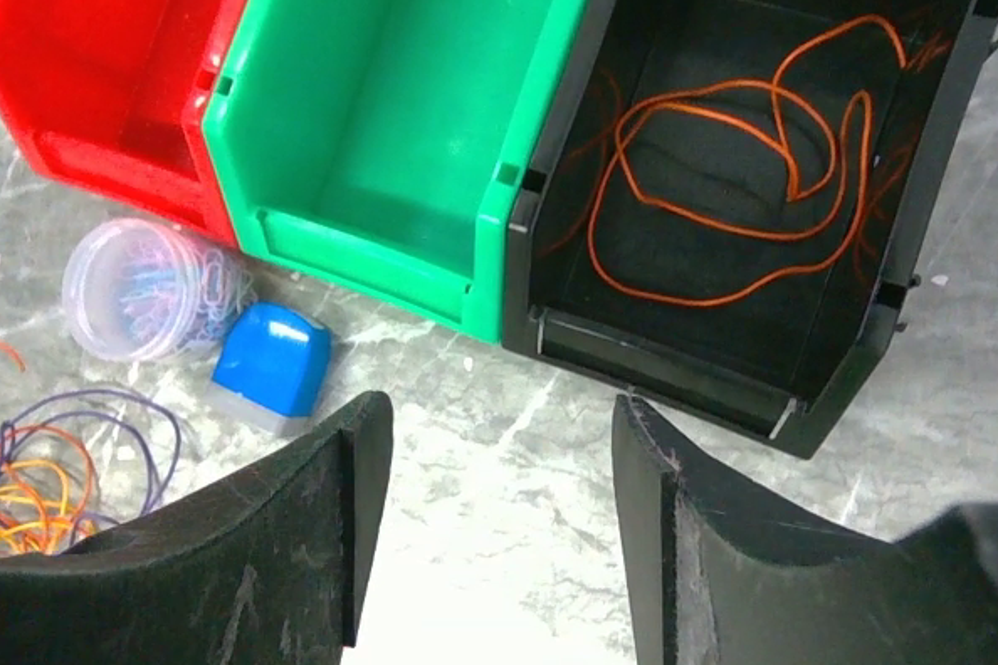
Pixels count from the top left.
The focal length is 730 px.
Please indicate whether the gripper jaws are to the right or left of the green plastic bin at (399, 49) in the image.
right
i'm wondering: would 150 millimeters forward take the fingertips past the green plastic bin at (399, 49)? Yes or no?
no
